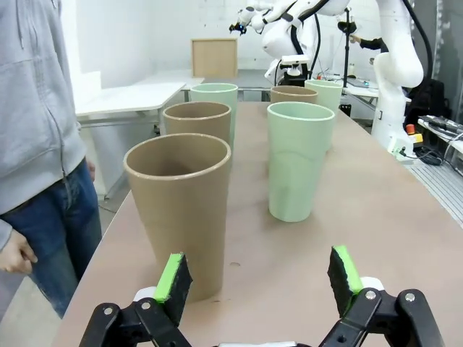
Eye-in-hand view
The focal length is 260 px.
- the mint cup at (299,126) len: 17.1 cm
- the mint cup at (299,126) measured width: 7.1 cm
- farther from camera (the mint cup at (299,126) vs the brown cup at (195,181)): The mint cup
